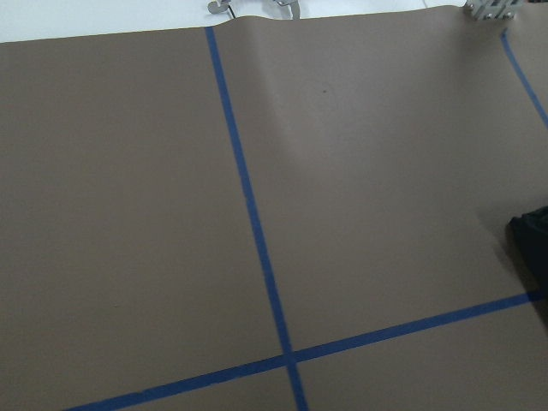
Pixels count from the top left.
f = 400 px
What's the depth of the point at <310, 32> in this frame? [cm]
51.5 centimetres or so.
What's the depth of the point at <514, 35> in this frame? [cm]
55.8 centimetres or so.
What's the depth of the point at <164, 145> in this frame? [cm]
43.0 centimetres or so.
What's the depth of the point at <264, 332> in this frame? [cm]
37.2 centimetres or so.
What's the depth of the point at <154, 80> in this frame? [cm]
45.9 centimetres or so.
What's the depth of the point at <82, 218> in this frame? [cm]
39.0 centimetres or so.
